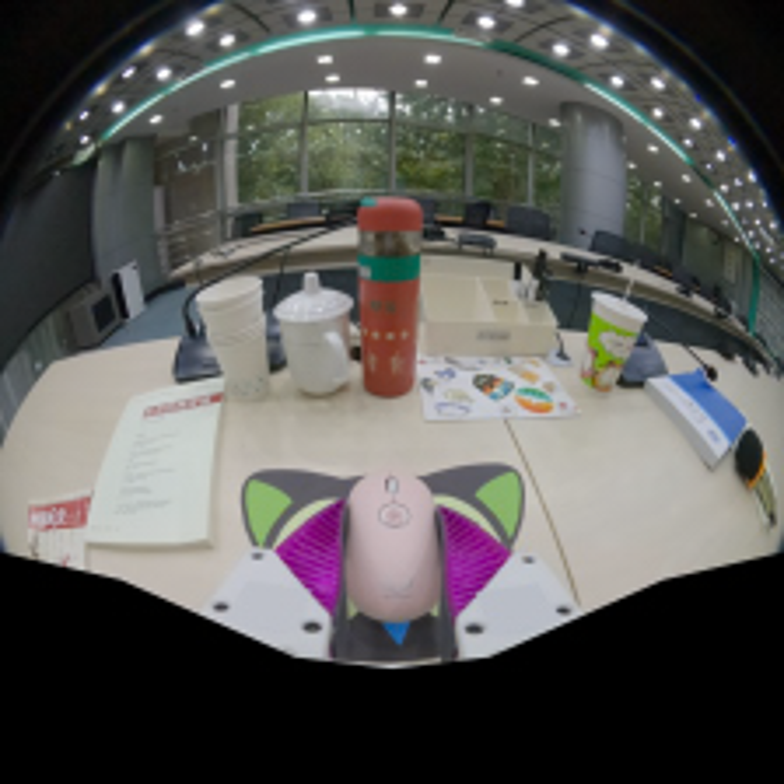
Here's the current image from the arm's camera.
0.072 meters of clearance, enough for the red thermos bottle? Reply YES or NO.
YES.
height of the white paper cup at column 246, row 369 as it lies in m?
Roughly 0.080 meters.
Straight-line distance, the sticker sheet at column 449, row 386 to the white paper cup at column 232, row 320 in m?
Roughly 0.269 meters.
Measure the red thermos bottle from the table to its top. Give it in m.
Roughly 0.214 meters.
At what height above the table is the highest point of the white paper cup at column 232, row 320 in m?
Roughly 0.126 meters.
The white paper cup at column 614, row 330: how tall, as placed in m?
Roughly 0.132 meters.
